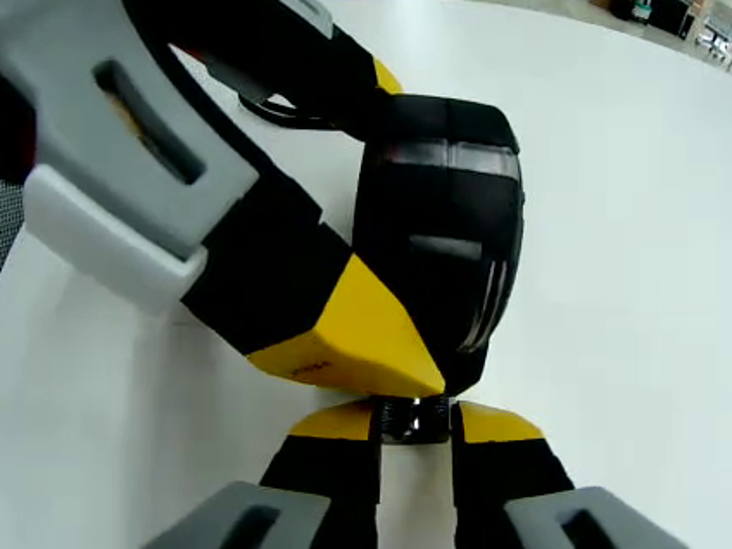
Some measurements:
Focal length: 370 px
The picture puts point <627, 361> at a depth of 0.13 metres.
Depth comparison of point <612, 415> and the case at <439, 239>: the farther is point <612, 415>.
Point <499, 37> sits 0.31 metres from the camera.
The vector from the case at <439, 239> to point <299, 168> has a length of 0.14 metres.
The camera sees point <299, 168> at a depth of 0.21 metres.
